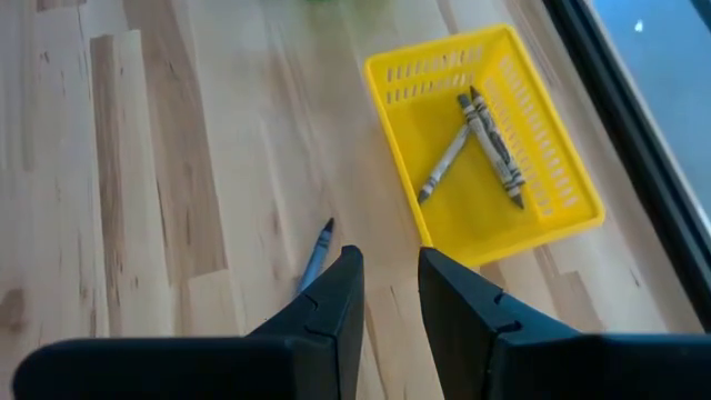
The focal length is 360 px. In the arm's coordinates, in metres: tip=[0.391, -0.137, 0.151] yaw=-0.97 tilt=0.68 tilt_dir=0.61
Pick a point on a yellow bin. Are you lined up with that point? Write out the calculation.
Yellow bin: pixel (578, 211)
Spot straight below the gripper: (378, 294)
Gap right in the picture ≈ 0.128 m
Gap up in the picture ≈ 0.051 m
Picture right, in the arm's axes = (cos(yaw), sin(yaw)) = (cos(-0.97), sin(-0.97)) = (0.565, -0.825)
Picture up, in the arm's axes = (-sin(yaw), cos(yaw)) = (0.825, 0.565)
Move = gap right × picture right + gap up × picture up = 0.128 × (0.565, -0.825) + 0.051 × (0.825, 0.565) = (0.114, -0.077) m
Goal = tip + move = (0.391, -0.137) + (0.114, -0.077) = (0.505, -0.214) m
Length of the move = √(0.114² + (-0.077)²) = 0.138 m
Lined up (within 0.02 m)? 0.138 ≥ 0.02, so no
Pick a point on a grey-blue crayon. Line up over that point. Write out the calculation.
Grey-blue crayon: pixel (314, 258)
Spot straight below the gripper: (378, 294)
Gap right in the picture ≈ -0.046 m
Gap up in the picture ≈ 0.025 m
Picture right, in the arm's axes = (cos(yaw), sin(yaw)) = (cos(-0.97), sin(-0.97)) = (0.565, -0.825)
Picture up, in the arm's axes = (-sin(yaw), cos(yaw)) = (0.825, 0.565)
Move = gap right × picture right + gap up × picture up = -0.046 × (0.565, -0.825) + 0.025 × (0.825, 0.565) = (-0.005, 0.052) m
Goal = tip + move = (0.391, -0.137) + (-0.005, 0.052) = (0.386, -0.085) m
Length of the move = √((-0.005)² + 0.052²) = 0.052 m
Already lined up (within 0.02 m)? 0.052 ≥ 0.02, so no
